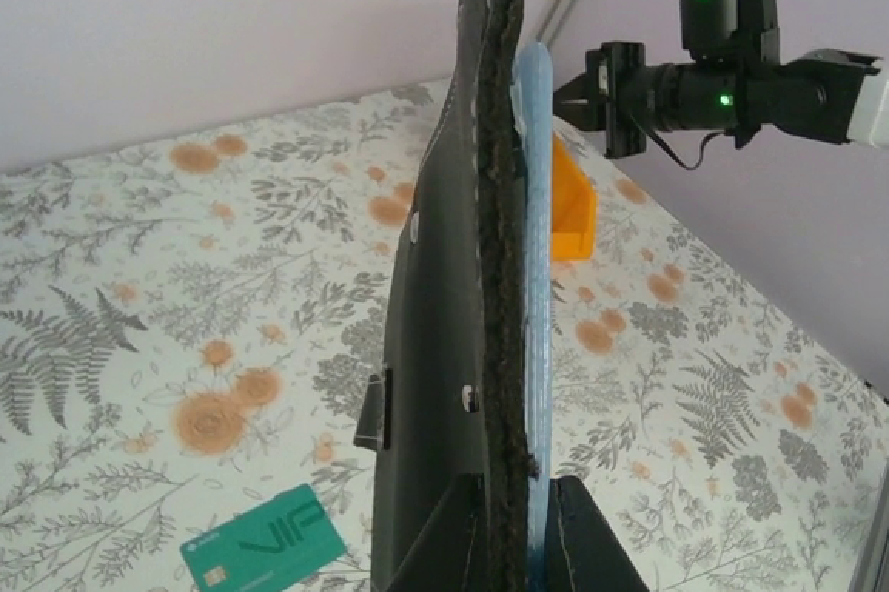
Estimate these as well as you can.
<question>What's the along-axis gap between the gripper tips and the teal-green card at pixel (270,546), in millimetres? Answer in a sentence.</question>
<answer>To be level with the teal-green card at pixel (270,546), the gripper must still advance 226 millimetres.</answer>
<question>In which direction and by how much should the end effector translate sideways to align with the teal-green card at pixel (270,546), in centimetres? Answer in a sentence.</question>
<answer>Measured left/right from the fingertips, the teal-green card at pixel (270,546) sits 15.1 centimetres to the left.</answer>
